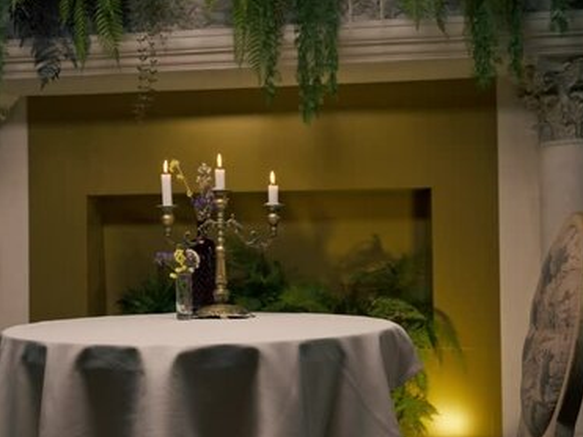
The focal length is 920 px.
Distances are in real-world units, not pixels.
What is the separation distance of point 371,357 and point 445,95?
265 cm

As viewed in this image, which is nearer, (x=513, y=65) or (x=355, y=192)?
(x=513, y=65)

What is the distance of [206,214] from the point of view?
2647mm

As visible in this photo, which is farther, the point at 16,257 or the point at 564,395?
the point at 16,257

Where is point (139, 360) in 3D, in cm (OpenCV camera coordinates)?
(-30, 28, 180)

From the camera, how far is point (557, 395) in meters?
1.98

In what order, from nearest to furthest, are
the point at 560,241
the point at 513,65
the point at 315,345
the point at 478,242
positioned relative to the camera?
1. the point at 315,345
2. the point at 560,241
3. the point at 513,65
4. the point at 478,242

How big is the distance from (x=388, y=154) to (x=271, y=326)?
2.35 metres

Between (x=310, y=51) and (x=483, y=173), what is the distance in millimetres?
1114

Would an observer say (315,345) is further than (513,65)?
No

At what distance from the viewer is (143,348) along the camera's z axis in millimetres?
1803

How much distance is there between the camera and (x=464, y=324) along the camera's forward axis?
439 centimetres

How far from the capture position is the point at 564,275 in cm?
209

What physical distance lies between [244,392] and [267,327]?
0.34m

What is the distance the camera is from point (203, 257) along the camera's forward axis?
8.39 feet

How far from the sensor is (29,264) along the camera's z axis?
449 centimetres

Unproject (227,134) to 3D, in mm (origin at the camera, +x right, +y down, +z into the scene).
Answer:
(-316, -412, 4528)

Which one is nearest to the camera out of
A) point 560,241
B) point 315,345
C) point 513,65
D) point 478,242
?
point 315,345

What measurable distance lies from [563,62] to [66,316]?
8.41 ft

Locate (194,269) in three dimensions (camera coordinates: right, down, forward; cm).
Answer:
(-27, 14, 253)

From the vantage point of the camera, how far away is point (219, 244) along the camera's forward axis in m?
2.51

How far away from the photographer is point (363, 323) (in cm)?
233

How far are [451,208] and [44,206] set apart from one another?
198cm
